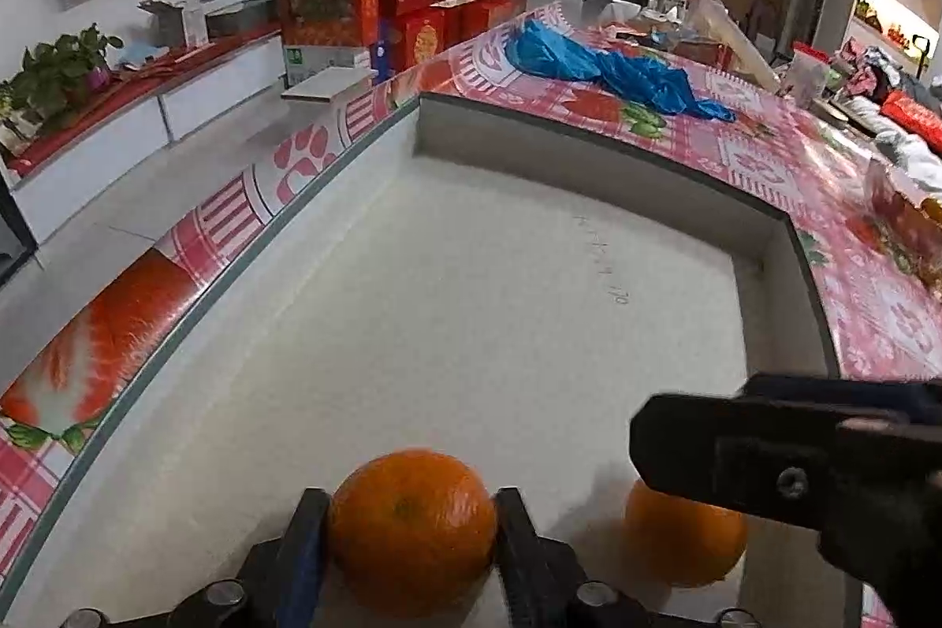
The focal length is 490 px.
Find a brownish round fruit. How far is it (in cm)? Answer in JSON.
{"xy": [413, 522], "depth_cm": 9.7}
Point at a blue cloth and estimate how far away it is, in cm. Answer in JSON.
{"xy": [545, 53], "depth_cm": 34.8}
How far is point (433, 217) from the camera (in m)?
0.22
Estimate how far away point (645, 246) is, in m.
0.21
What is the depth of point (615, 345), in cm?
17.3
